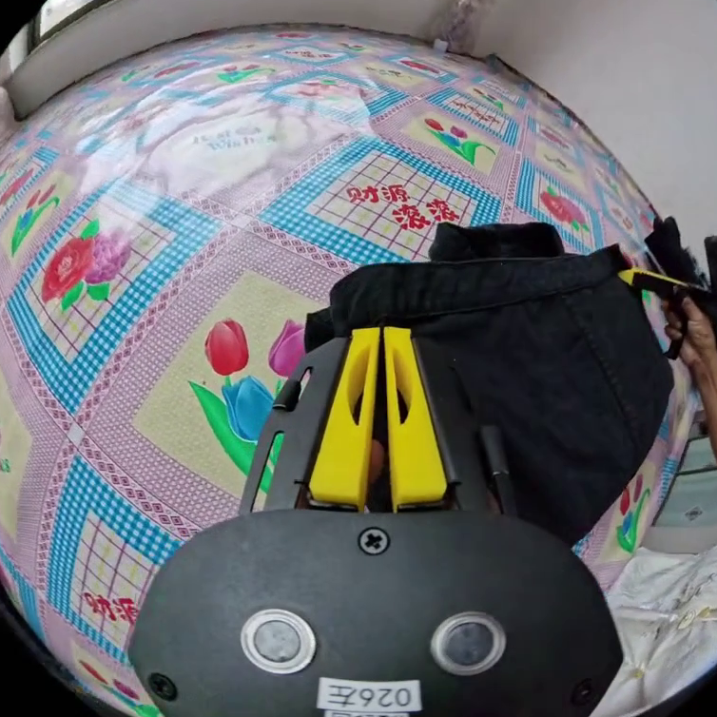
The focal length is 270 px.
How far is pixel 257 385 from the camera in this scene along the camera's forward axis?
0.228 metres

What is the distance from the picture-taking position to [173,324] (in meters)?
0.226

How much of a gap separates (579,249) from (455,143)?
34.3cm

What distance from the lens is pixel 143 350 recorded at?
0.699ft

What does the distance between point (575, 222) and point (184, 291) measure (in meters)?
0.737

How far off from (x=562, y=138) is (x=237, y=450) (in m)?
1.394

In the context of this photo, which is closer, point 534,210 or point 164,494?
point 164,494

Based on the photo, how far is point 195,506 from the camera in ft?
0.614

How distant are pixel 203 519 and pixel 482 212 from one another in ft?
1.722

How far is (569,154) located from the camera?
58.7 cm

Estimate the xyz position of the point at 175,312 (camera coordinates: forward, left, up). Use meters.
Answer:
(0.230, 0.182, 0.042)

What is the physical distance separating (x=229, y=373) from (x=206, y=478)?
0.094m

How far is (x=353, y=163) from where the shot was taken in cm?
33.3

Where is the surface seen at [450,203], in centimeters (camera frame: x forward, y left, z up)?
(34.7, -13.6, 23.3)

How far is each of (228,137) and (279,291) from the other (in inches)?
12.23

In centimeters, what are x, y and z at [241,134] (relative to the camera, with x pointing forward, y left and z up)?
(31.3, 19.8, 34.8)

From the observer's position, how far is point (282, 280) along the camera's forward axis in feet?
0.852

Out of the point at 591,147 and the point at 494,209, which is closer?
the point at 494,209

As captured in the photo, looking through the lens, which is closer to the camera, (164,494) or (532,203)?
(164,494)

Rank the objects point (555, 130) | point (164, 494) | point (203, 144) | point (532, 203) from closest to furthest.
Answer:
point (164, 494)
point (203, 144)
point (532, 203)
point (555, 130)

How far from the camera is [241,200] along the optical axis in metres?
0.278

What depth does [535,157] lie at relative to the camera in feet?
1.622

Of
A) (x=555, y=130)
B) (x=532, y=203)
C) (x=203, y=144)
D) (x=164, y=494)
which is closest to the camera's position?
(x=164, y=494)
